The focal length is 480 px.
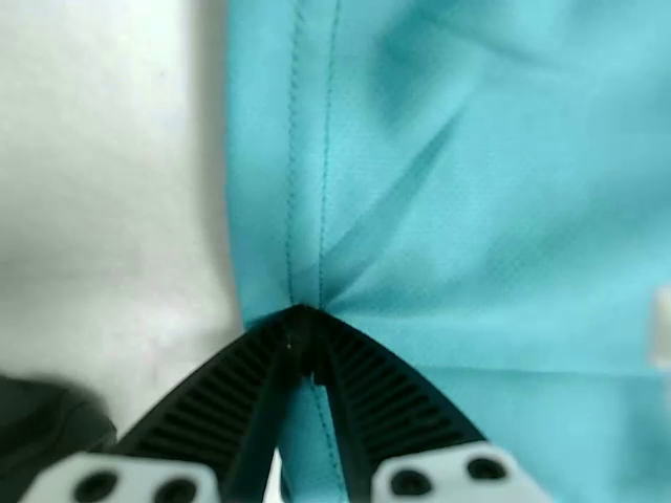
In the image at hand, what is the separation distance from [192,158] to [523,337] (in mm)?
106

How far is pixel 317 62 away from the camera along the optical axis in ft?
0.35

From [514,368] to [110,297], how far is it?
12.0cm

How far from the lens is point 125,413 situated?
0.15 metres

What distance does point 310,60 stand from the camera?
0.11 meters

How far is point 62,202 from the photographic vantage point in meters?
0.12

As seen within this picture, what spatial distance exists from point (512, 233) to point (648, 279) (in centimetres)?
4.6

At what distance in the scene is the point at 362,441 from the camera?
8.2 centimetres

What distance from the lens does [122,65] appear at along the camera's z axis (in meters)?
0.11

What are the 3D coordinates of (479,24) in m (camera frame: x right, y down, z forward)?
(0.035, -0.050, 0.108)

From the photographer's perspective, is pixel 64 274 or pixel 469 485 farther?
pixel 64 274

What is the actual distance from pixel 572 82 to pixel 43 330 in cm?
15.3

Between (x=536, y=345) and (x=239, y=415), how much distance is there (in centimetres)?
9.7

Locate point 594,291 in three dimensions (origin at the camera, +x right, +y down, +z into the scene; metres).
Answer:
(0.078, 0.013, 0.139)

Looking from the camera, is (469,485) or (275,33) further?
(275,33)

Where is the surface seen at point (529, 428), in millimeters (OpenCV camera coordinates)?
(67, 60, 156)

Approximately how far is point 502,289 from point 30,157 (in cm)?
12.6

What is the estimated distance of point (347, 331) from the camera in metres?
0.11

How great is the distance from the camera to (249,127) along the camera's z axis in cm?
11.2

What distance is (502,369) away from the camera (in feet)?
0.48

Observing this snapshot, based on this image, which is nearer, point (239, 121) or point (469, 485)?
point (469, 485)
